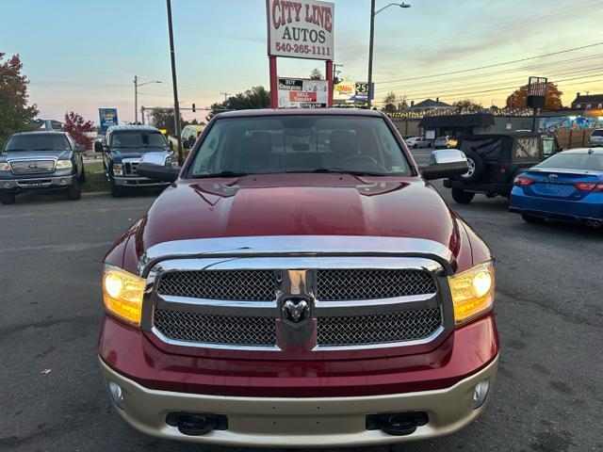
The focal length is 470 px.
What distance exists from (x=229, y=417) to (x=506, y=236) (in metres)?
6.90

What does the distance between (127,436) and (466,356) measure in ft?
6.23

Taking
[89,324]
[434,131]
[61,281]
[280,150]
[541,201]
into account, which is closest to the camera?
[280,150]

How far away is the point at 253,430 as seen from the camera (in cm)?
190

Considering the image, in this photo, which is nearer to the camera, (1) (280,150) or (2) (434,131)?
(1) (280,150)

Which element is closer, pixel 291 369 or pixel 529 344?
pixel 291 369

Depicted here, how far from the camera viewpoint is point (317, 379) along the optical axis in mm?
1887

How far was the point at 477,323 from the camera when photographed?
2133 mm

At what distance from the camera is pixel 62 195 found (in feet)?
45.3

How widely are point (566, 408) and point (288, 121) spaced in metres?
2.80

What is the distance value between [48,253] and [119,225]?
80.9 inches

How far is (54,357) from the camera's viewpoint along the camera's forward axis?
361cm

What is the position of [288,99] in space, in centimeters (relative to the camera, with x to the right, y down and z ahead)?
(-50, -498, 1841)

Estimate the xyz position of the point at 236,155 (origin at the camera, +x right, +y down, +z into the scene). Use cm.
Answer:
(-50, -53, 356)

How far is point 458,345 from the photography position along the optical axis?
202cm

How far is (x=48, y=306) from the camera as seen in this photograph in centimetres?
469

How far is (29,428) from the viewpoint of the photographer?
8.93ft

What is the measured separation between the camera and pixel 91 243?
740 centimetres

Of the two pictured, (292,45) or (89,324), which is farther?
(292,45)

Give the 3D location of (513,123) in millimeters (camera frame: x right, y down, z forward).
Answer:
(33077, -15915, 72938)

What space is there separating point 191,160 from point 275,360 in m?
2.13

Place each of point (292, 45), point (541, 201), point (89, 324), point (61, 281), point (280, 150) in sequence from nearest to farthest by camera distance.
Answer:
1. point (280, 150)
2. point (89, 324)
3. point (61, 281)
4. point (541, 201)
5. point (292, 45)

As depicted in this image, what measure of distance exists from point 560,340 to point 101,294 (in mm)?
4366
